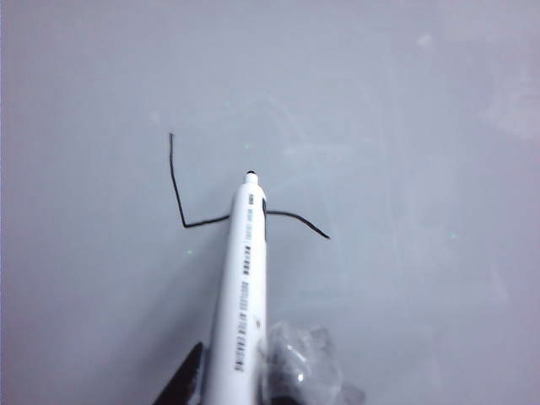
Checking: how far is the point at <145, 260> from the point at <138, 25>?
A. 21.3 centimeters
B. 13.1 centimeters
B
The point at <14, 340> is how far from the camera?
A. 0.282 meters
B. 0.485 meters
A
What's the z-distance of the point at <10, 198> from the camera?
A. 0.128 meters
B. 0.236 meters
B
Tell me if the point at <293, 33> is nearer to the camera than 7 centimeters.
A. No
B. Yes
A
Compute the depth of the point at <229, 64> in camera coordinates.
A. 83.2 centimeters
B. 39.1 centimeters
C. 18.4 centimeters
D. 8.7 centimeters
C
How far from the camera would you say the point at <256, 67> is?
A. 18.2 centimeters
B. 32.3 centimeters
A
